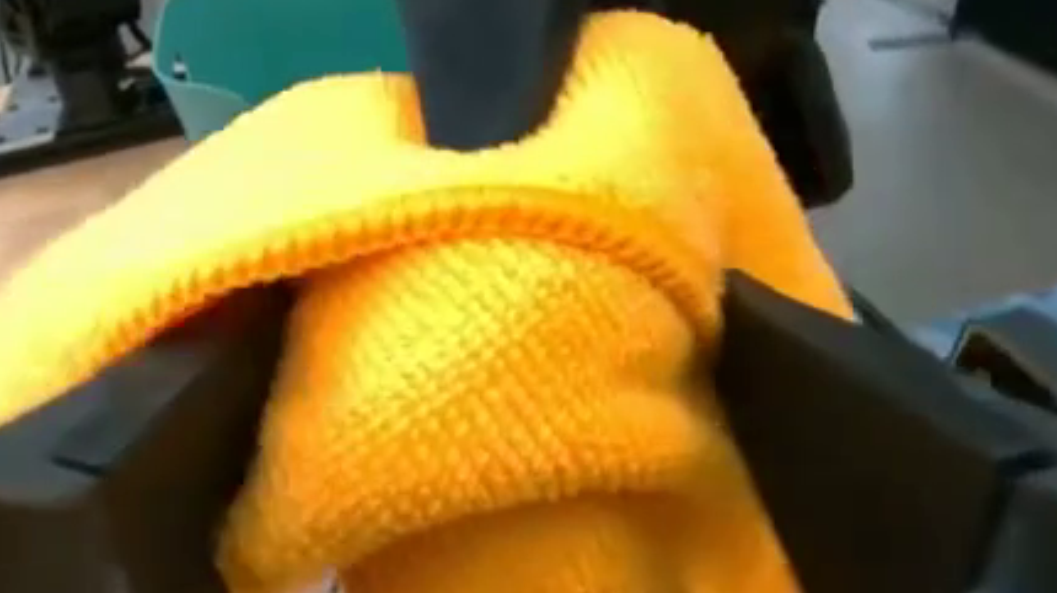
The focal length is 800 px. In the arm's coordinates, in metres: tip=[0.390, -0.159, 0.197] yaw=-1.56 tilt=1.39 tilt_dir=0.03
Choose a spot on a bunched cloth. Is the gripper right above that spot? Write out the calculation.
Bunched cloth: pixel (495, 303)
Spot straight below the gripper: (500, 326)
Offset right in the picture ≈ 0.000 m
Offset up in the picture ≈ -0.022 m (measured in the arm's xy plane; from this camera angle, the point appears above the landing spot)
Picture right, in the arm's axes = (cos(yaw), sin(yaw)) = (cos(-1.56), sin(-1.56)) = (0.011, -1.000)
Picture up, in the arm's axes = (-sin(yaw), cos(yaw)) = (1.000, 0.011)
Move = offset right × picture right + offset up × picture up = 0.000 × (0.011, -1.000) + (-0.022) × (1.000, 0.011) = (-0.022, 0.000) m
New position = tip + move = (0.390, -0.159) + (-0.022, 0.000) = (0.368, -0.159) m
Length of the move = √((-0.022)² + 0.000²) = 0.022 m
Lined up (within 0.02 m)? 0.022 ≥ 0.02, so no
